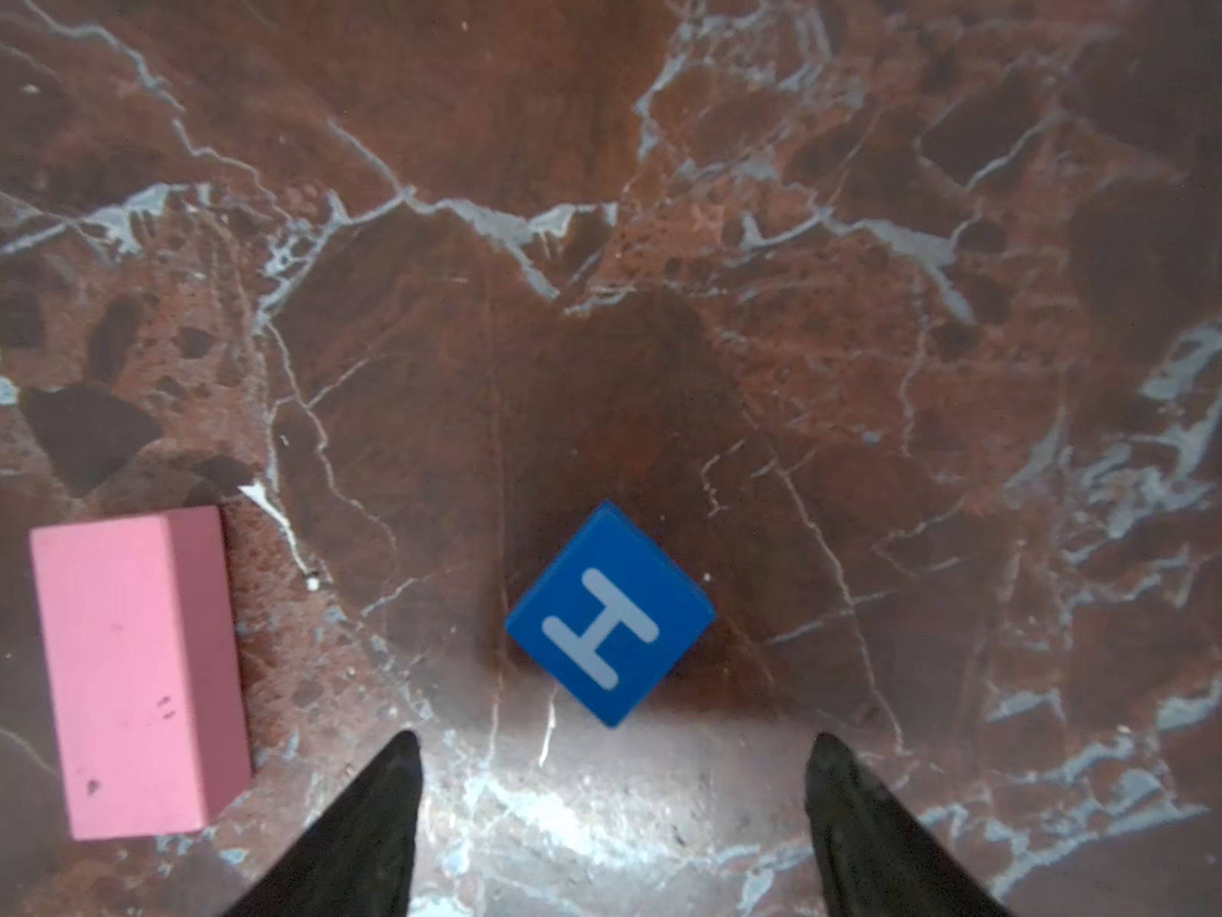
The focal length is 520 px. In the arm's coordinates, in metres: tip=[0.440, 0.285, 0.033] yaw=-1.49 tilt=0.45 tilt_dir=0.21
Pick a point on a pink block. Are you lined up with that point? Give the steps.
Pink block: at (131, 578)
Going straight down, the gripper lands at: (606, 732)
Gap right in the image ≈ -0.094 m
Gap up in the image ≈ 0.028 m
Image right, in the arm's axes = (cos(yaw), sin(yaw)) = (cos(-1.49), sin(-1.49)) = (0.081, -0.997)
Image up, in the arm's axes = (-sin(yaw), cos(yaw)) = (0.997, 0.081)
Move = gap right × image right + gap up × image up = -0.094 × (0.081, -0.997) + 0.028 × (0.997, 0.081) = (0.020, 0.096) m
Target = tip + move = (0.440, 0.285) + (0.020, 0.096) = (0.460, 0.381) m
Distance to move = √(0.020² + 0.096²) = 0.098 m
Lined up (within 0.02 m)? 0.098 ≥ 0.02, so no
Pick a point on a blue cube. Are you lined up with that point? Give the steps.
Blue cube: at (614, 614)
Going straight down, the gripper lands at: (606, 732)
Gap right in the image ≈ 0.002 m
Gap up in the image ≈ 0.022 m
Image right, in the arm's axes = (cos(yaw), sin(yaw)) = (cos(-1.49), sin(-1.49)) = (0.081, -0.997)
Image up, in the arm's axes = (-sin(yaw), cos(yaw)) = (0.997, 0.081)
Move = gap right × image right + gap up × image up = 0.002 × (0.081, -0.997) + 0.022 × (0.997, 0.081) = (0.022, 0.000) m
Target = tip + move = (0.440, 0.285) + (0.022, 0.000) = (0.462, 0.285) m
Distance to move = √(0.022² + 0.000²) = 0.022 m
Lined up (within 0.02 m)? 0.022 ≥ 0.02, so no
